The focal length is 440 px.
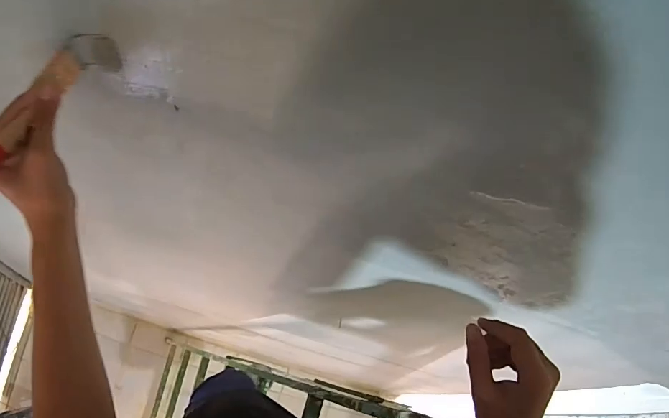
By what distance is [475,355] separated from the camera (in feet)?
1.229

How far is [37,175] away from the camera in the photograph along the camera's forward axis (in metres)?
0.321

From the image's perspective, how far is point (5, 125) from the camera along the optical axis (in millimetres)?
302

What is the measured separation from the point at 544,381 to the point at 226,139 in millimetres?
398

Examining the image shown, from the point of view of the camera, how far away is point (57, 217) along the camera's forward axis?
336 mm

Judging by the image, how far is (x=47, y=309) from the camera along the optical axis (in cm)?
32.4

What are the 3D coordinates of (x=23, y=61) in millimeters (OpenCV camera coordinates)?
(-291, -164, 344)

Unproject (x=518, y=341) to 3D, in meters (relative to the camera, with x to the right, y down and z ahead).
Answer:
(0.171, 0.108, 0.364)

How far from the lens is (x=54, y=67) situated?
327 mm

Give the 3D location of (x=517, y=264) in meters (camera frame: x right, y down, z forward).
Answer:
(0.262, 0.066, 0.588)

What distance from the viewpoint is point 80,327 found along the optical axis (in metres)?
0.351

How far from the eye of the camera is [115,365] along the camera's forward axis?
203.0 cm

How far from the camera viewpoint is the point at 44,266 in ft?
1.076
